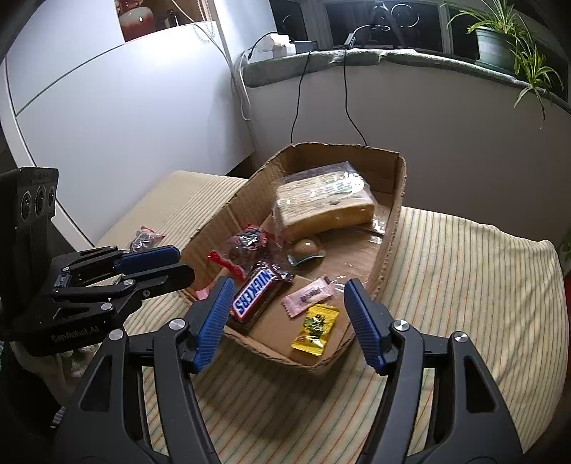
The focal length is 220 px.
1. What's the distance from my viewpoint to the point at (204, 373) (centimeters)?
16.3 cm
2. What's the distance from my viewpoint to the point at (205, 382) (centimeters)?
15.6 cm
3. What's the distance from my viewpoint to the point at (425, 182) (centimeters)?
49.1 cm
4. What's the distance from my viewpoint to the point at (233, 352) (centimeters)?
17.7 cm
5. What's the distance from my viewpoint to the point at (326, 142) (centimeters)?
57.2 cm
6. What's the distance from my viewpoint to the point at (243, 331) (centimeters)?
18.3 cm
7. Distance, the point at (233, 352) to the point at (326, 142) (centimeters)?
55.1 cm
